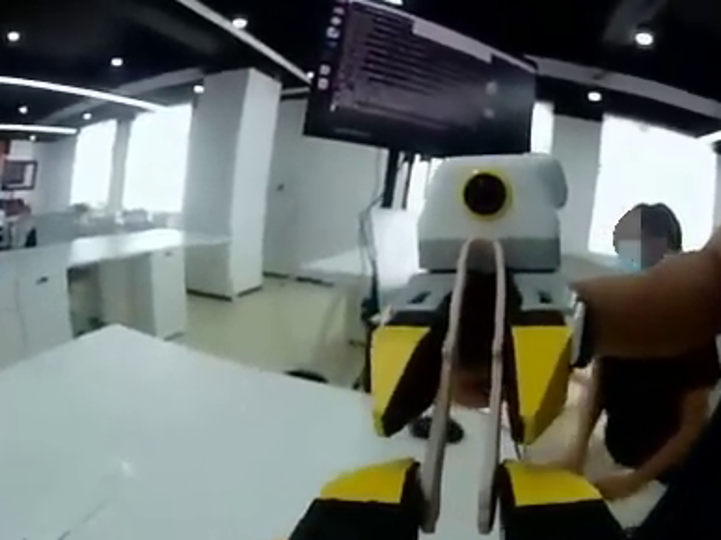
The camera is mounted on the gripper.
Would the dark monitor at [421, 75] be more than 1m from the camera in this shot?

No.

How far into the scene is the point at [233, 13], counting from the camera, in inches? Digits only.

112.1

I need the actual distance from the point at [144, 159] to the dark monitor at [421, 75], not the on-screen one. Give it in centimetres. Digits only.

533.3

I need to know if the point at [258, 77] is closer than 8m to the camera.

Yes.

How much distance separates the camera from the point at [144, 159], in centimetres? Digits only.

486.2

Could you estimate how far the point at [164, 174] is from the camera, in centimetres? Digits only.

480.0

